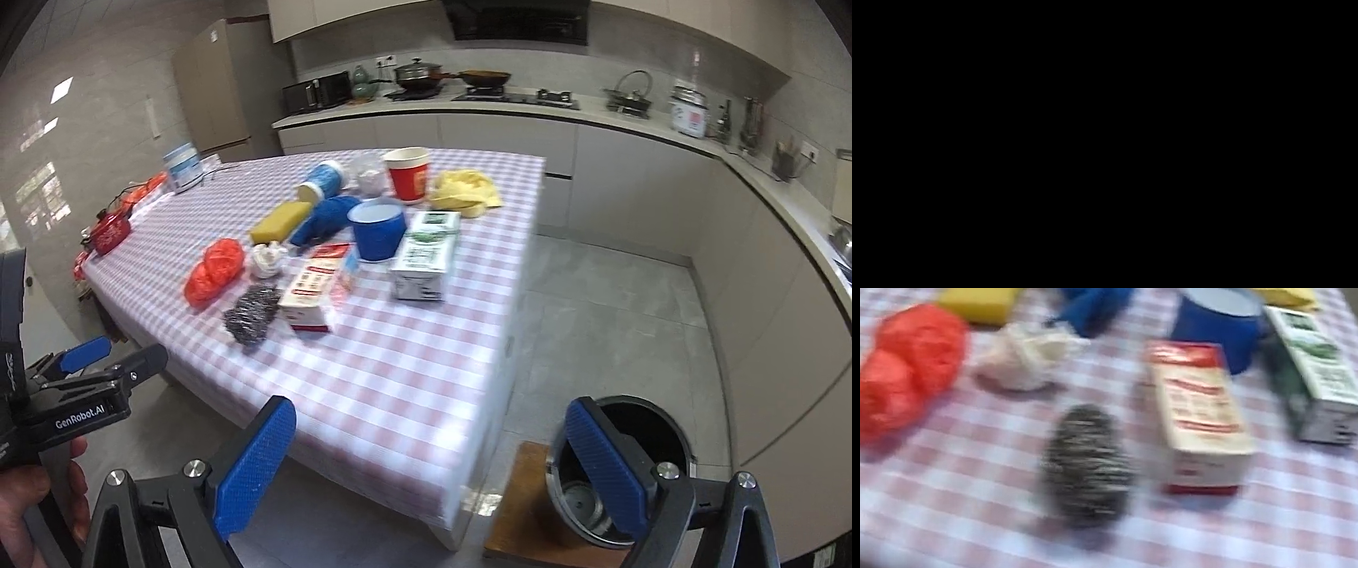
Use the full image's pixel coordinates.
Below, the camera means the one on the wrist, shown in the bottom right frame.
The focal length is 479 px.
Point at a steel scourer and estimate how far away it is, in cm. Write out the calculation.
Position in the image: (1086, 473)
Opposite edges: (1043, 486), (1125, 453)
Apparent size = √((1125 - 1043)² + (486 - 453)²) = 88 px
Actual size ≈ 4.5 cm
Distance from the camera = focal length × actual size / apparent size = 479 × 4.5 / 88 = 24.5 cm
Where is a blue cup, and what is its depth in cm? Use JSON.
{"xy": [1218, 318], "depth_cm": 32.9}
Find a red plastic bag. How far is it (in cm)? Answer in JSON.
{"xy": [908, 369], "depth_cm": 28.4}
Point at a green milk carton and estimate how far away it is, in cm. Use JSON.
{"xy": [1316, 369], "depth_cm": 29.9}
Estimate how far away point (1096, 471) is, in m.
0.23
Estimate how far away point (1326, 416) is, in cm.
28.5
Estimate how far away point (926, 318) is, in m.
0.30
